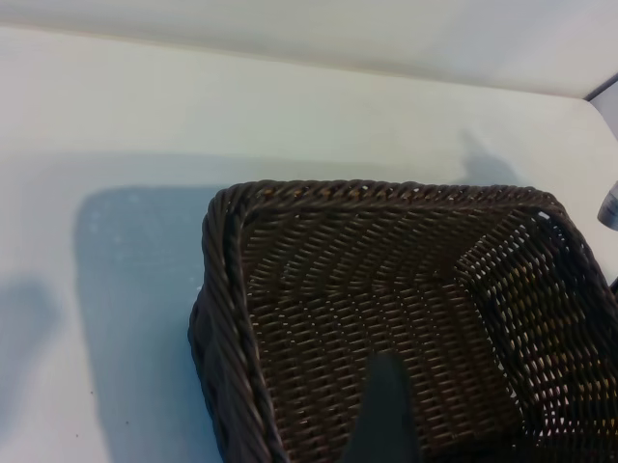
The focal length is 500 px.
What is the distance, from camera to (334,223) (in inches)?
10.14

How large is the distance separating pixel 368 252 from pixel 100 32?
0.222 m

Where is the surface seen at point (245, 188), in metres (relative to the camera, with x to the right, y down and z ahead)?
(-0.030, -0.013, 0.219)

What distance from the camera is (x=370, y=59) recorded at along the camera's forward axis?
443 mm

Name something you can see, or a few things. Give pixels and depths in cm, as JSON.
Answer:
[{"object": "basket", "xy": [289, 192], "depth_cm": 23.2}]

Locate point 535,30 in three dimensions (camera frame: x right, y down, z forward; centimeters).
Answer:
(21.1, -18.2, 48.4)

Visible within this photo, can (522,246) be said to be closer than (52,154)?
No

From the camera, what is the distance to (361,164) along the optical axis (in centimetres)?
39.9

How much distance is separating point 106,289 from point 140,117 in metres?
0.115

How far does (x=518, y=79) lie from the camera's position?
0.560 m

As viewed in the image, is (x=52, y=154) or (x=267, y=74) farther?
(x=267, y=74)

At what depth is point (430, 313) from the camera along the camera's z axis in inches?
13.56

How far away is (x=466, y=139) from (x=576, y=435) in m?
0.275

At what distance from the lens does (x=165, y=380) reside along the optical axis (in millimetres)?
247

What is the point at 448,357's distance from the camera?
0.333m

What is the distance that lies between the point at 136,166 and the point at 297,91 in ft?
0.515

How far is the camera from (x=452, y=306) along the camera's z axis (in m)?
0.355

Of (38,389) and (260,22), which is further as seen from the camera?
(260,22)
